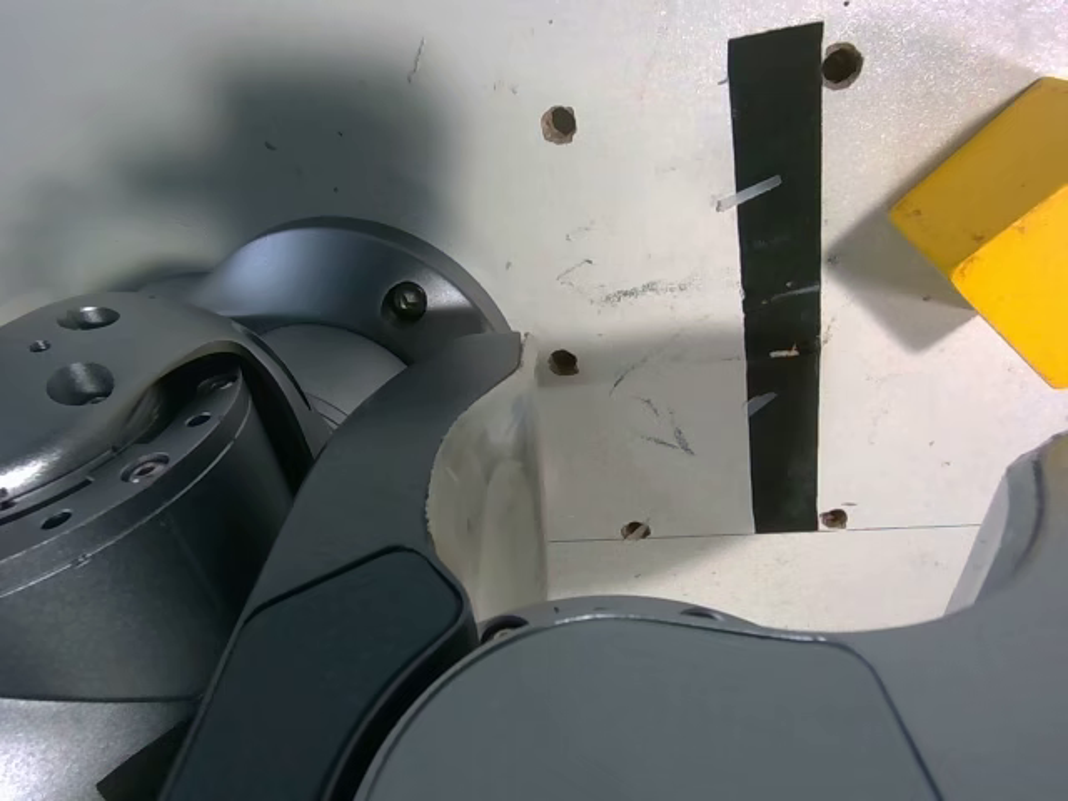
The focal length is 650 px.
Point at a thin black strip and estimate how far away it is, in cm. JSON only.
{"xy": [773, 67], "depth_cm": 14.8}
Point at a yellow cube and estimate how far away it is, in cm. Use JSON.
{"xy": [988, 216], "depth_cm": 12.8}
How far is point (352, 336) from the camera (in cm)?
18.2
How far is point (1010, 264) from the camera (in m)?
0.124
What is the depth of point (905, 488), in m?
0.204
